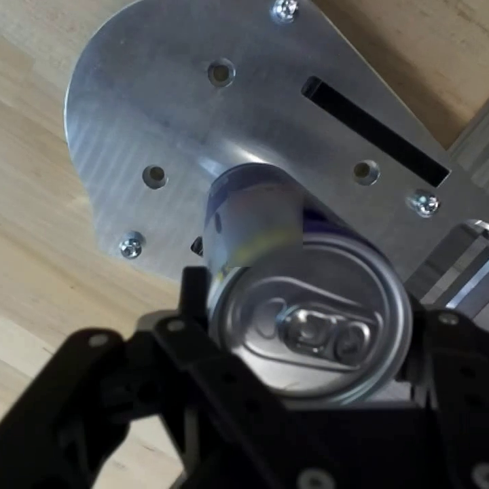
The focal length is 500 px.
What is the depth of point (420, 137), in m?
0.281
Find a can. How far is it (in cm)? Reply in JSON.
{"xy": [310, 303], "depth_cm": 13.9}
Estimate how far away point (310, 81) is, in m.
0.276
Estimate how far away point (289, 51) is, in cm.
27.3
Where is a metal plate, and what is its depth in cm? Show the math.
Location: (149, 116)
Opposite edges: (65, 118), (455, 165)
Apparent span = √((455 − 65)² + (165 − 118)²) = 393 px
Physical span ≈ 22.6 cm
Depth = focal length × physical span ÷ apparent span = 500 × 22.6 ÷ 393 = 28.8 cm
